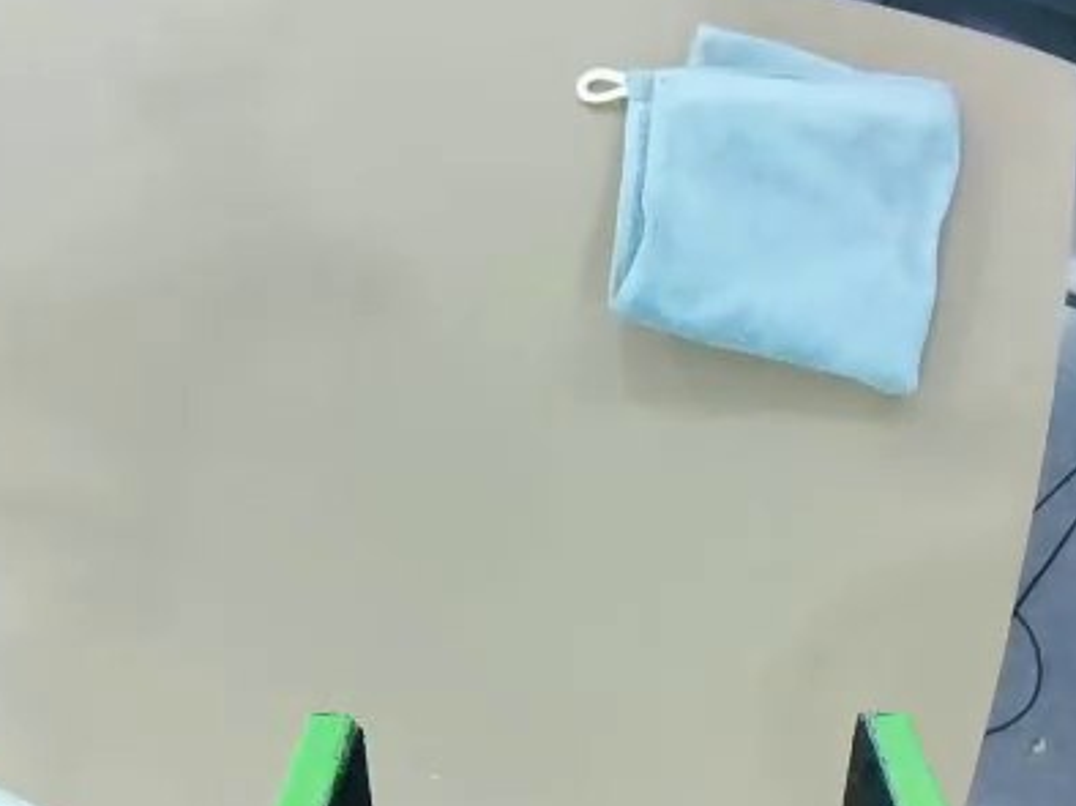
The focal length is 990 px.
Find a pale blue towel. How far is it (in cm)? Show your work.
Position in the image: (787, 178)
Endpoints: (623, 167), (937, 243)
Size in the image = sqrt((937 - 623)^2 + (243 - 167)^2) = 323 px
Actual size: about 17.4 cm
Distance = focal length * actual size / size in the image = 990 * 17.4 / 323 = 53.3 cm
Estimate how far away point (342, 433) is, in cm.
53.3
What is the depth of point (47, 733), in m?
0.53
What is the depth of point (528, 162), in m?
0.54
